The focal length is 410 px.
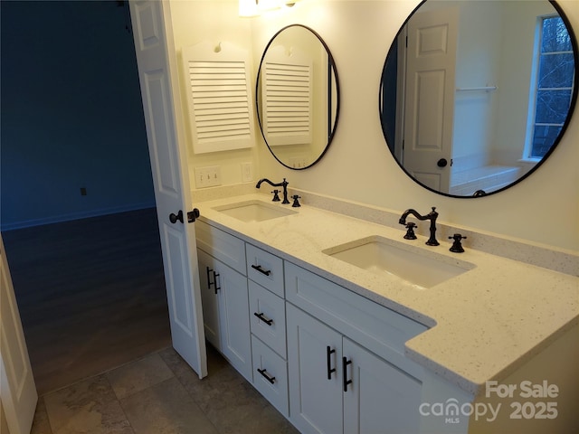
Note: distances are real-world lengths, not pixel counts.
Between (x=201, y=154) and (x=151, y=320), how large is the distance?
4.17 feet

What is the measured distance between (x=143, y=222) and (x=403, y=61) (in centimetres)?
448

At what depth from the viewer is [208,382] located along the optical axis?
221 centimetres

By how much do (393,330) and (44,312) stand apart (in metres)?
2.85

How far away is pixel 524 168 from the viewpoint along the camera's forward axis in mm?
1364

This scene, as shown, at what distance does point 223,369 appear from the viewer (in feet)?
7.61

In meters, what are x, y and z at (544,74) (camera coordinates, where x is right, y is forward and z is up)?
(0.79, 1.28, 0.44)

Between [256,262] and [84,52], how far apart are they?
16.5 feet

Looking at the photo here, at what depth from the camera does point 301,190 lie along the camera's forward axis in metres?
2.39

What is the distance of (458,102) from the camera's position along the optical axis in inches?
60.0

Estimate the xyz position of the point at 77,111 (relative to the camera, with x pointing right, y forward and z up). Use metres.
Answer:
(-2.84, 5.50, 1.41)

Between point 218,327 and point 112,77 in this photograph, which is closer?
point 218,327

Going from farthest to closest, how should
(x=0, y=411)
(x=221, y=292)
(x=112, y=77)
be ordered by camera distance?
(x=112, y=77) > (x=221, y=292) > (x=0, y=411)

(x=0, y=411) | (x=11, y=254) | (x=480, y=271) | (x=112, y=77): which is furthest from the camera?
(x=112, y=77)

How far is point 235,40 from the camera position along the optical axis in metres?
2.45

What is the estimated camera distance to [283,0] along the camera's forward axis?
2.11m

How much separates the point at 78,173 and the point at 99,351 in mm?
3796

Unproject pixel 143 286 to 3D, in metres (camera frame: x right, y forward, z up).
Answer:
(-1.23, 3.46, -0.58)

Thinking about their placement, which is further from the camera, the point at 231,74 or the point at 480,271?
the point at 231,74

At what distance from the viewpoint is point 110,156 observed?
5.84 m

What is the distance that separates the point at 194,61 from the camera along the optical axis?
7.46ft

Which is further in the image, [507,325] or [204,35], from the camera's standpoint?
[204,35]

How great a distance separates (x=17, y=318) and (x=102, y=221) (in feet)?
12.2
